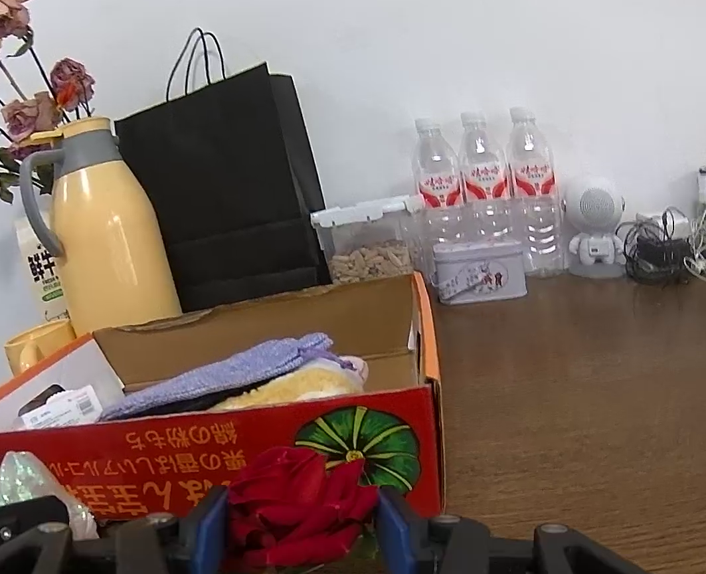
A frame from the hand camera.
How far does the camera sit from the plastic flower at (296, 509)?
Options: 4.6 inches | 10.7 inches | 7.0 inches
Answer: 4.6 inches
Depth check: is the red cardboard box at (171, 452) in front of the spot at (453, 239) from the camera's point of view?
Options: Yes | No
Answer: Yes
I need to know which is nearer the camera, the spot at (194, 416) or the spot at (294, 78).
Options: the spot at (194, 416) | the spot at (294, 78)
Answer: the spot at (194, 416)
